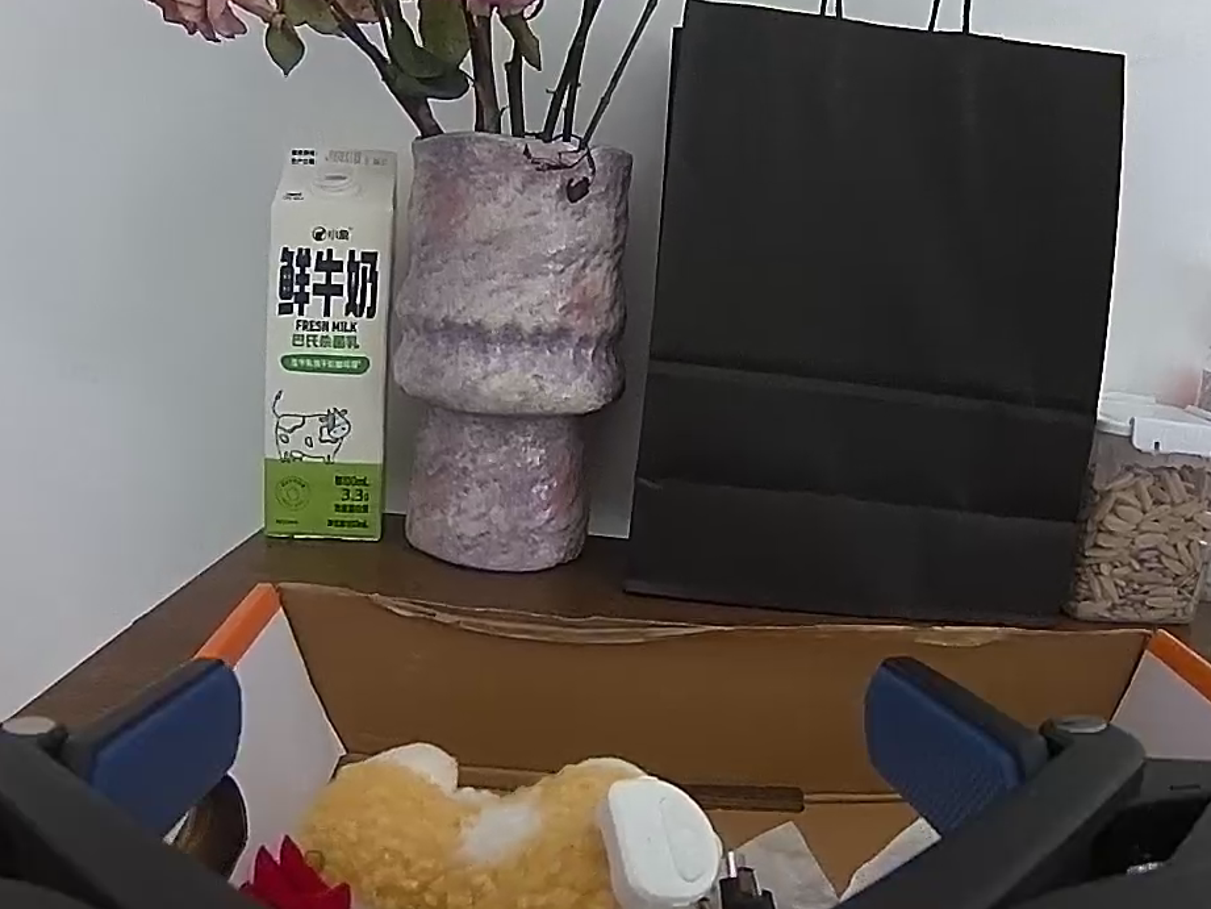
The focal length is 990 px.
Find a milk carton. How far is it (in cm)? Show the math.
Location: (333, 217)
Edges: (322, 536), (335, 150)
Span in pixels = sqrt((335 - 322)**2 + (536 - 150)**2) = 386 px
Real span ~ 23.3 cm
Distance = focal length * real span / span in pixels = 990 * 23.3 / 386 = 59.8 cm
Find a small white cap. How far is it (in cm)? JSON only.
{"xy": [662, 841], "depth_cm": 17.6}
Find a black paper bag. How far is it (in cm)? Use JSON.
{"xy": [888, 241], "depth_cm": 49.6}
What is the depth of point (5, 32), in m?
0.650
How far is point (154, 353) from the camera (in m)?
0.680
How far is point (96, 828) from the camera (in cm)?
7.3
